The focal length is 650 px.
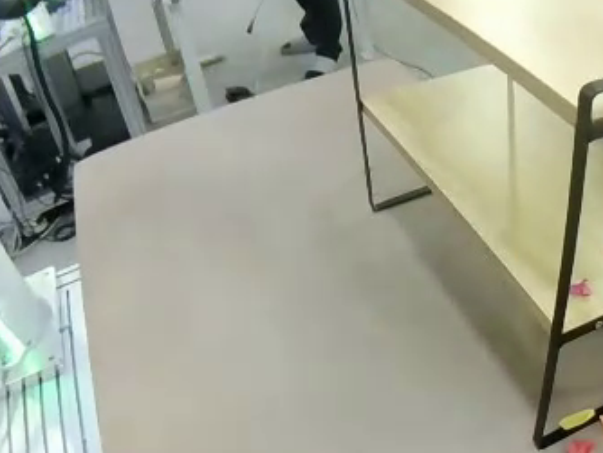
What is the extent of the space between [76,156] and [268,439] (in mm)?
2042

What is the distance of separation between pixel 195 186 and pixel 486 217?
1.701 ft

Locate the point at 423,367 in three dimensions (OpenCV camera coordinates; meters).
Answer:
(0.122, 0.141, 0.639)

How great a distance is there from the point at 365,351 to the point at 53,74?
2.399 m

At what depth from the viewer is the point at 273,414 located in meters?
0.633

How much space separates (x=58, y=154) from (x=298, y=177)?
175.1cm

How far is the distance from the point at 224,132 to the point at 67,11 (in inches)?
64.95

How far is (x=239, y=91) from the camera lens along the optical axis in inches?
119.18

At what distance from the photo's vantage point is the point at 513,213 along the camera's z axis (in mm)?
552

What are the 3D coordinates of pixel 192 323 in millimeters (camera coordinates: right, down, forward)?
(-129, 111, 752)

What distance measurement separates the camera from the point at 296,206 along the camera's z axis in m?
0.881

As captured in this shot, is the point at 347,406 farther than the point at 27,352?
No

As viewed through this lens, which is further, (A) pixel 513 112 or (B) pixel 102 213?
(B) pixel 102 213

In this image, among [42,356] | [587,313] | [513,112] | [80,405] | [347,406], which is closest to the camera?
[587,313]

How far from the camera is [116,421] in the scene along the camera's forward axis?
2.177 feet

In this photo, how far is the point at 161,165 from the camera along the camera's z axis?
3.393 ft

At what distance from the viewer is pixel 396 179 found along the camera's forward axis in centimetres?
88.9

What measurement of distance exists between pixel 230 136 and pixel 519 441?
2.257 feet

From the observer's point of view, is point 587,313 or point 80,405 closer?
point 587,313

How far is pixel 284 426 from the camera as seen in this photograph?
24.35 inches

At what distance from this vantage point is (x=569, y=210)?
372mm

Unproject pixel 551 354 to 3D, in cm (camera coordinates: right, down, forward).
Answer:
(18.7, 9.4, 45.7)

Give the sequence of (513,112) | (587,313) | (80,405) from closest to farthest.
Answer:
1. (587,313)
2. (513,112)
3. (80,405)
